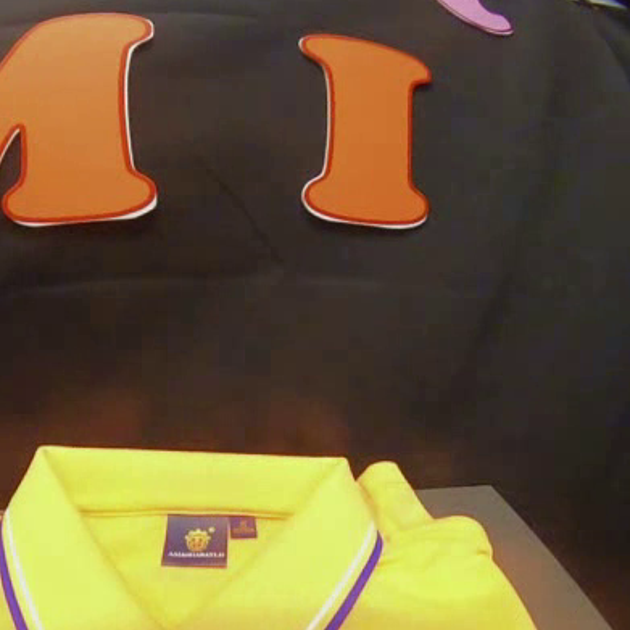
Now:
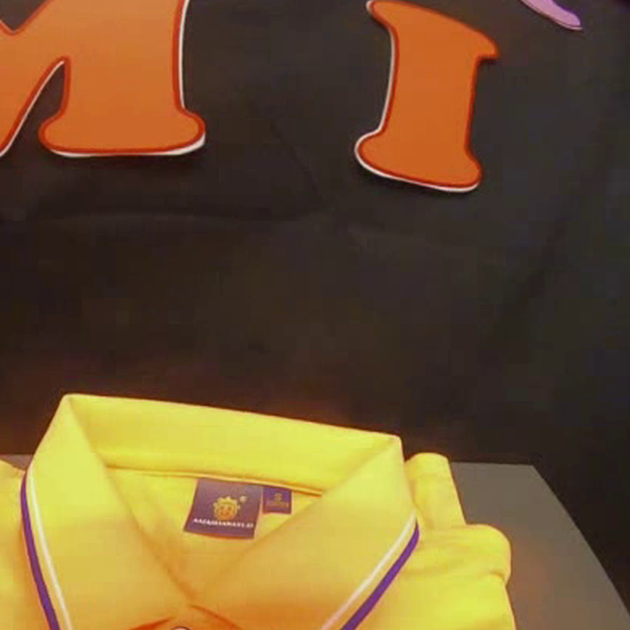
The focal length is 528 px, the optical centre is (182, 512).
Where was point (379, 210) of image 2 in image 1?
[331, 256]
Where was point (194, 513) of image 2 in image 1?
[168, 547]
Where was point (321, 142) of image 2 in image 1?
[268, 192]
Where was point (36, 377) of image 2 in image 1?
[17, 441]
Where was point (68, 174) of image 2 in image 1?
[32, 243]
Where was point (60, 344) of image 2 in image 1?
[37, 406]
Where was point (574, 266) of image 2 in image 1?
[530, 287]
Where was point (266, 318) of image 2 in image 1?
[233, 371]
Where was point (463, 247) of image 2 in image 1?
[417, 282]
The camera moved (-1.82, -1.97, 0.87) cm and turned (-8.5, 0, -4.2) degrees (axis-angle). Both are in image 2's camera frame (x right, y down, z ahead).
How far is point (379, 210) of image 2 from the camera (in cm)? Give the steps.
Match in image 1: (331, 256)
Lens distortion: too large to triangulate
Estimated depth: about 46.5 cm
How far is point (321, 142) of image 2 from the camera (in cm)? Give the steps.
Match in image 1: (268, 192)
Lens distortion: too large to triangulate
Estimated depth: about 40.5 cm
